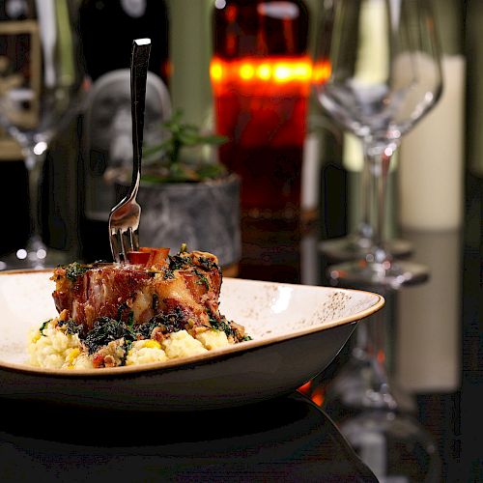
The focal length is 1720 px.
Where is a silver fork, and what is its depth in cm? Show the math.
Location: (128, 203)
Opposite edges: (123, 261), (144, 39)
Apparent size = √((144 - 123)² + (261 - 39)²) = 223 px
Physical size ≈ 16.3 cm
Depth = focal length · physical size / apparent size = 1720 · 16.3 / 223 = 125.7 cm
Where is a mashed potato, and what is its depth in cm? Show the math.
Location: (115, 352)
Opposite edges: (28, 350), (229, 344)
Apparent size = √((229 - 28)² + (350 - 344)²) = 201 px
Physical size ≈ 13.6 cm
Depth = focal length · physical size / apparent size = 1720 · 13.6 / 201 = 116.4 cm
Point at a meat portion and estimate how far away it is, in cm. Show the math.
Location: (143, 292)
Opposite edges: (52, 294), (218, 290)
Apparent size = √((218 - 52)² + (294 - 290)²) = 166 px
Physical size ≈ 11.4 cm
Depth = focal length · physical size / apparent size = 1720 · 11.4 / 166 = 118.1 cm
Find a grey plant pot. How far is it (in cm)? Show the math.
Location: (192, 216)
Opposite edges: (119, 198), (239, 225)
Apparent size = √((239 - 119)² + (225 - 198)²) = 123 px
Physical size ≈ 12.9 cm
Depth = focal length · physical size / apparent size = 1720 · 12.9 / 123 = 180.4 cm
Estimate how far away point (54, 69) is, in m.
1.901
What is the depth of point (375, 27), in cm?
181.0
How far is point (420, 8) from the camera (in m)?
1.851
